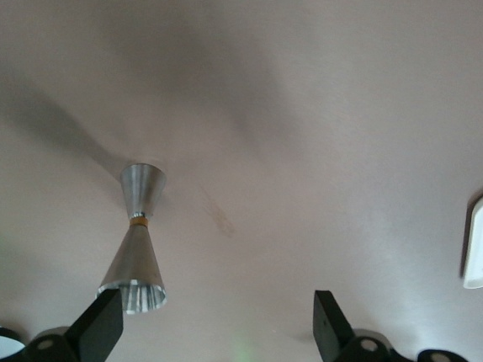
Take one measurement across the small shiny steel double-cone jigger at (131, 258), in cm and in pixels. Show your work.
Real size ~ 12.3 cm
Opposite edges: (131, 165), (131, 313)
Size in the image = 313 - 165 = 148 px
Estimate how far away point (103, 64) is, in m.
0.216
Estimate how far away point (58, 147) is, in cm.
26.1
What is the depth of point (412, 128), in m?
0.296
